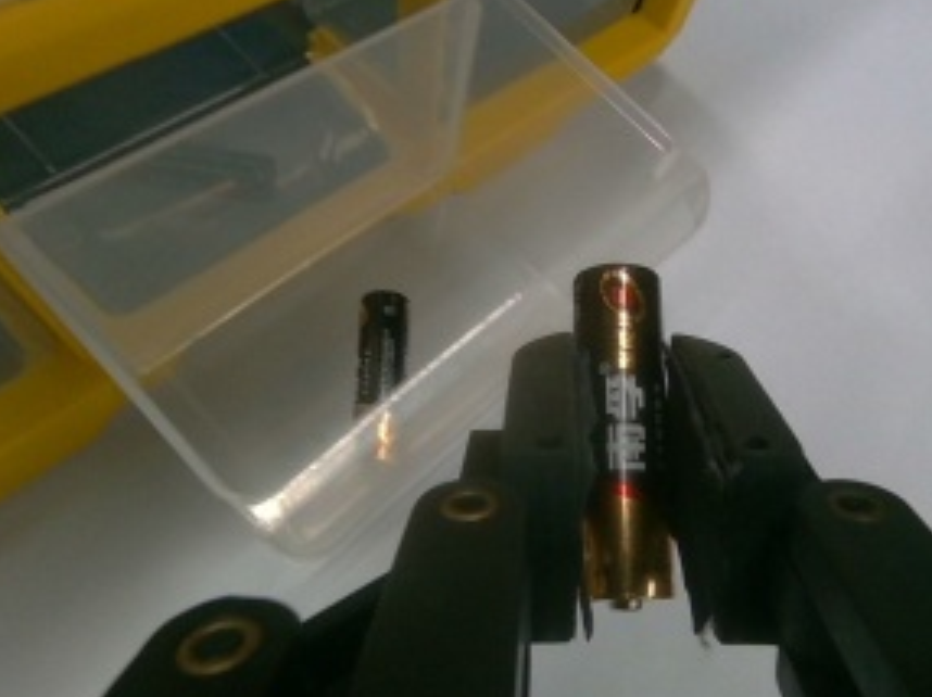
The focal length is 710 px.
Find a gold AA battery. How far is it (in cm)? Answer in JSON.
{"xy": [627, 565], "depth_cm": 8.6}
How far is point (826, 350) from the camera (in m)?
0.274
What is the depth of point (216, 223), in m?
0.165
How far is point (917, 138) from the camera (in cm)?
33.7
